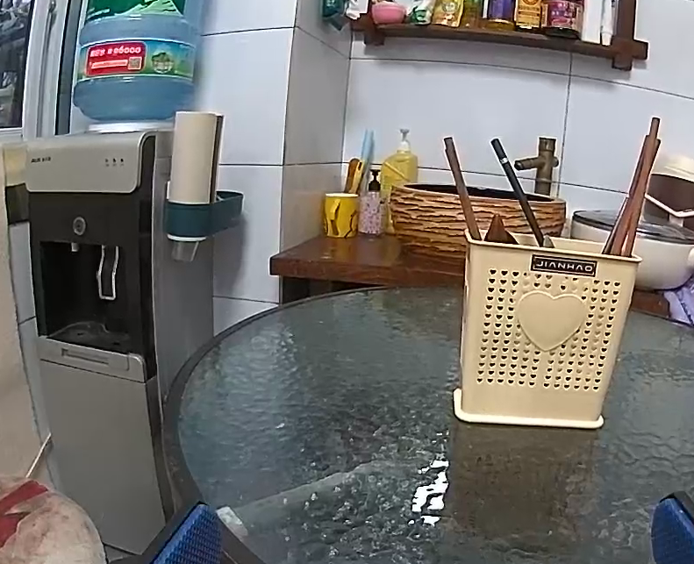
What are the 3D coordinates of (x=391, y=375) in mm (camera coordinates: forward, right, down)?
(536, 45, 94)

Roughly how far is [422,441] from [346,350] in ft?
0.67

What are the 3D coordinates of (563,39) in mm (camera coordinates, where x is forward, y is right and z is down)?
(1162, 506, -618)

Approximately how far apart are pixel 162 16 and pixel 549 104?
3.157ft

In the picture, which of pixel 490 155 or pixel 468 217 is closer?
pixel 468 217

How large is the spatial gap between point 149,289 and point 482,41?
102.1 centimetres

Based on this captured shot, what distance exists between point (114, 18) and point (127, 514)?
1.04 meters

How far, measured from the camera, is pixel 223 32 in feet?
3.54

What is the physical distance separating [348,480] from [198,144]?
28.71 inches

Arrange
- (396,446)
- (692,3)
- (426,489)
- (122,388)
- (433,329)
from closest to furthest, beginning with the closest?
1. (426,489)
2. (396,446)
3. (433,329)
4. (122,388)
5. (692,3)

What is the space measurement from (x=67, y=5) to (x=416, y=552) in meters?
1.28

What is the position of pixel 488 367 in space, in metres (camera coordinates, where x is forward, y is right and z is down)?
(0.424, 0.115, 0.069)

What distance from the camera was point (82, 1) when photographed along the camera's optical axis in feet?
3.30

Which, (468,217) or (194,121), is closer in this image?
(468,217)

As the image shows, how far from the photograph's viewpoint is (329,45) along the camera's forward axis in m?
1.24

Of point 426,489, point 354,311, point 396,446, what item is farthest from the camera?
point 354,311

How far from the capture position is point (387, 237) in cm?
133.0

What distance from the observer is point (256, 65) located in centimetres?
107.7

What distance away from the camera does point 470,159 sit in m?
1.38

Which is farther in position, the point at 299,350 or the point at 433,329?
the point at 433,329

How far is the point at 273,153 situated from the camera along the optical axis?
1.11 m

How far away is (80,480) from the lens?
3.622 ft

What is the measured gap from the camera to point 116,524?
110.8 centimetres
